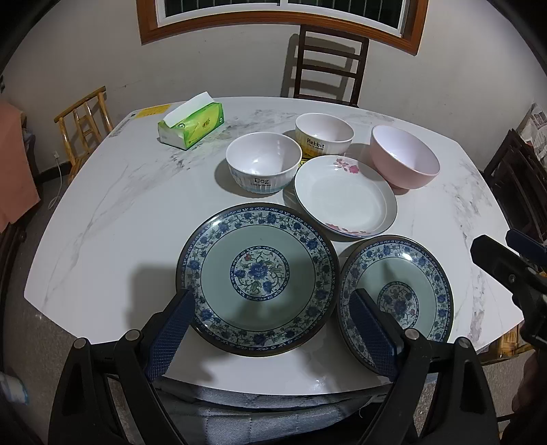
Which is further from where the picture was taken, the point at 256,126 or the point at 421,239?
the point at 256,126

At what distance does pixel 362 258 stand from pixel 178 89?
4.198 ft

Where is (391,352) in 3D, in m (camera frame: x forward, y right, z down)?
(0.062, 0.045, 0.045)

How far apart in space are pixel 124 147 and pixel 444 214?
779mm

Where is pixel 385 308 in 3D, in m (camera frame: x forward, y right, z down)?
(0.232, 0.146, 0.097)

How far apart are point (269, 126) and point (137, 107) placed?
1.136 metres

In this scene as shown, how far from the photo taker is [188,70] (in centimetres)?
83.7

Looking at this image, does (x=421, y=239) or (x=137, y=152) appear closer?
(x=421, y=239)

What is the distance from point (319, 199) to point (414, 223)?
0.597 feet

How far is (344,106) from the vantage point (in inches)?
21.64

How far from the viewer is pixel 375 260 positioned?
0.866ft

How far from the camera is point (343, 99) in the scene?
1014 mm

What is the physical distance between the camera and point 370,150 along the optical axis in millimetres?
334

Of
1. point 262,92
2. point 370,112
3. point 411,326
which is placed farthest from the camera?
point 262,92

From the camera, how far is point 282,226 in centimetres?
28.4

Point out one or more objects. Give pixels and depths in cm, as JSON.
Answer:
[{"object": "yellow-banded bowl", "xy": [323, 134], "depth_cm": 40.1}, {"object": "ribbed bowl", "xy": [262, 166], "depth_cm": 36.0}]

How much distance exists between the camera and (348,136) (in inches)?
14.09

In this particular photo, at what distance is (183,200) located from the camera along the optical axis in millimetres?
323
